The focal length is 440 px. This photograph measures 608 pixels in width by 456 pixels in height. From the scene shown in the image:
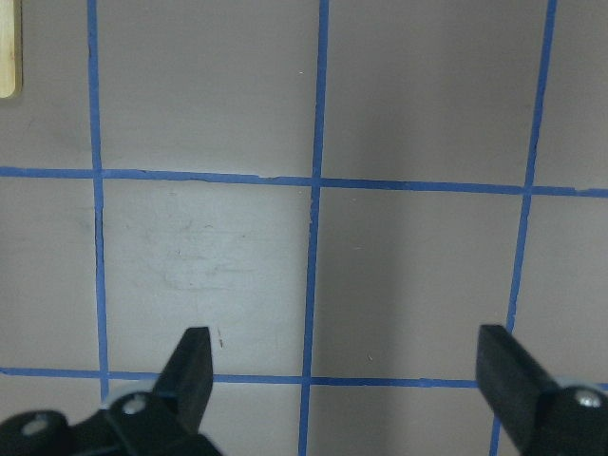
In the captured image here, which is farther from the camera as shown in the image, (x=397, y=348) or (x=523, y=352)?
(x=397, y=348)

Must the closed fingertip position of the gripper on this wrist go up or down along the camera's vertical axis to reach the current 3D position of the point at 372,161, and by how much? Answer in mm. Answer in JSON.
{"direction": "up", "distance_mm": 109}

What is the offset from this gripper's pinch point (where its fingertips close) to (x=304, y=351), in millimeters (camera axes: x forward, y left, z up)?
(360, 20, -108)

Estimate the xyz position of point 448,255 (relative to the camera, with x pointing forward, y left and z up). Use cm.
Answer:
(50.4, -15.5, -3.3)

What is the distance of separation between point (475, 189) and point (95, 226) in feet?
1.378

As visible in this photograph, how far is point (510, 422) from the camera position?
4.70 inches

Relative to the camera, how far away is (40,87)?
1.506 ft

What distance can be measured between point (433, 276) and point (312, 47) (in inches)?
11.20

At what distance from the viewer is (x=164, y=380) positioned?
111 mm

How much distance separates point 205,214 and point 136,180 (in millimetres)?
82

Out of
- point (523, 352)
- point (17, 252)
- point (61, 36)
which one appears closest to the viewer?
point (523, 352)

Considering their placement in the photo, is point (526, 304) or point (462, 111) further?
point (526, 304)

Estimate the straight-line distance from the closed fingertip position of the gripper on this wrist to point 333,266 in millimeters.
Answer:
343

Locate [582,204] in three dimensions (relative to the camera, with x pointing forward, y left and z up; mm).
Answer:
(498, -305, 24)

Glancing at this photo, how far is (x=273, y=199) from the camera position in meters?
0.487

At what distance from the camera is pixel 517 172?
1.606 ft

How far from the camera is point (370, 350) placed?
1.711 ft

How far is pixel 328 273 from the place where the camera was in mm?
503

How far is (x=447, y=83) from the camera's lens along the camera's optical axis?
0.471 m

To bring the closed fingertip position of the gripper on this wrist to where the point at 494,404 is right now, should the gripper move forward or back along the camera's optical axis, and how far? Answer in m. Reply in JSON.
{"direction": "back", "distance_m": 0.029}

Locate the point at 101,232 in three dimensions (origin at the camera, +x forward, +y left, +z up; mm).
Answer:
(487, 231, -7)

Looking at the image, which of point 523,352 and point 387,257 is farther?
point 387,257

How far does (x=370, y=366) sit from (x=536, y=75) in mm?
372

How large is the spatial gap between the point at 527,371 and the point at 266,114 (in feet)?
1.324

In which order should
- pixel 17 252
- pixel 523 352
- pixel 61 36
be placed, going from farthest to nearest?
1. pixel 17 252
2. pixel 61 36
3. pixel 523 352

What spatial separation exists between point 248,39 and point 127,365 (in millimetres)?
388

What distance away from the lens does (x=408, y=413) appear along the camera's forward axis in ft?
1.765
